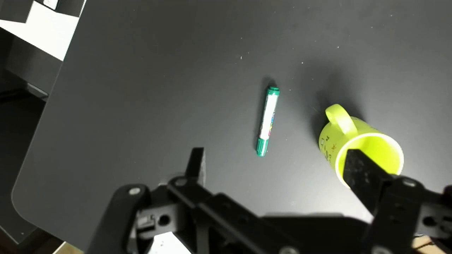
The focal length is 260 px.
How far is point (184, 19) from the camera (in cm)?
40.0
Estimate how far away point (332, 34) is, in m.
0.385
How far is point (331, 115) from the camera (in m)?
0.393
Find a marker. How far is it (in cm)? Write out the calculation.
Location: (268, 120)
Edges: (260, 156), (274, 86)
Size in the image = √((274 - 260)² + (156 - 86)²) = 71 px
True size ≈ 11.9 cm
Distance from the camera = focal length × true size / size in the image = 260 × 11.9 / 71 = 43.6 cm
